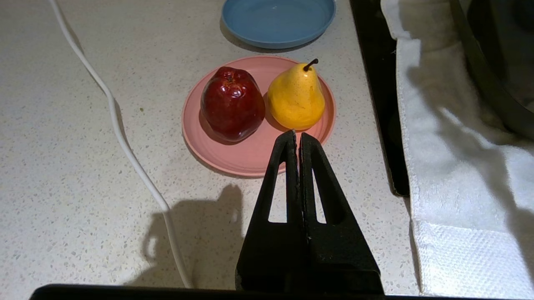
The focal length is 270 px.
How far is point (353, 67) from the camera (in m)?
0.414
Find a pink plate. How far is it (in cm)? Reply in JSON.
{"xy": [250, 154], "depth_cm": 32.7}
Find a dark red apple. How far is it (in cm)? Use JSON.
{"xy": [231, 104], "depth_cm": 28.0}
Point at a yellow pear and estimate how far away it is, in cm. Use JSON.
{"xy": [295, 100], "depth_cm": 29.7}
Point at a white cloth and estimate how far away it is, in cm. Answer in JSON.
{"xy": [451, 166], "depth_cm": 30.3}
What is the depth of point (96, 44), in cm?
46.2
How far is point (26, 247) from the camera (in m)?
0.287
